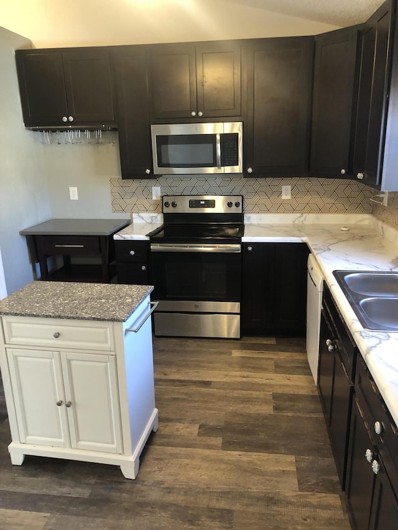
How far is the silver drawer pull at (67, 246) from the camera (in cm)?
345.5
